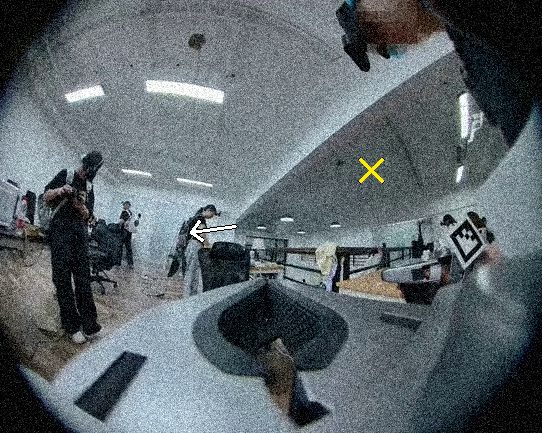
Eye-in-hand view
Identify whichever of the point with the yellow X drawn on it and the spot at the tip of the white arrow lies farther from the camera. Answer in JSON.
{"answer": "point with the yellow X drawn on it"}
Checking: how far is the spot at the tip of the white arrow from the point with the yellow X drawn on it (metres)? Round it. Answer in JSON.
{"answer_m": 4.3}
